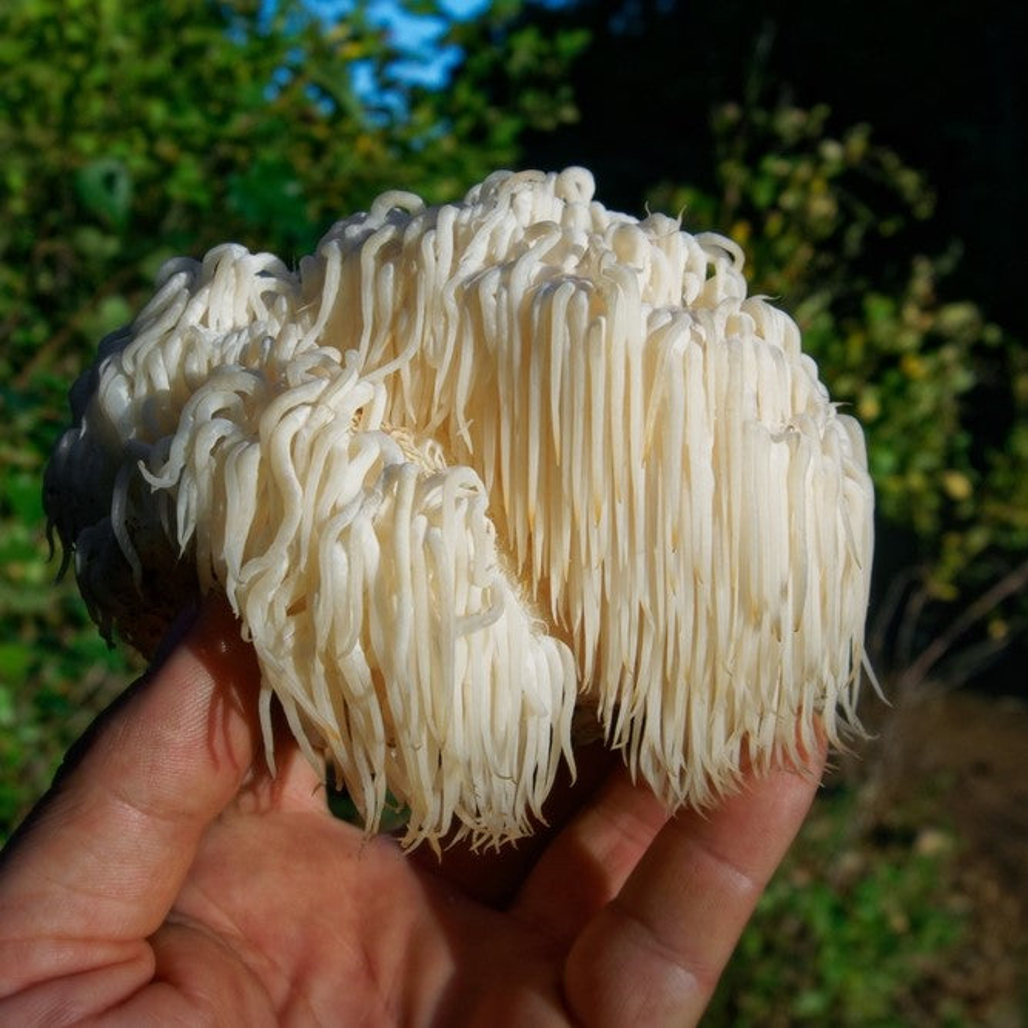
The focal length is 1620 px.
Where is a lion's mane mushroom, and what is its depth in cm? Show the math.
Location: (483, 495)
Edges: (76, 409), (865, 575)
Size in pixels = √((865 − 76)² + (575 − 409)²) = 806 px
Real size ≈ 11.5 cm
Depth = focal length × real size ÷ size in pixels = 1620 × 11.5 ÷ 806 = 23.1 cm
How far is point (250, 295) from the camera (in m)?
0.24
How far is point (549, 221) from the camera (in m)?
0.24
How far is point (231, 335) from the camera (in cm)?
23.6
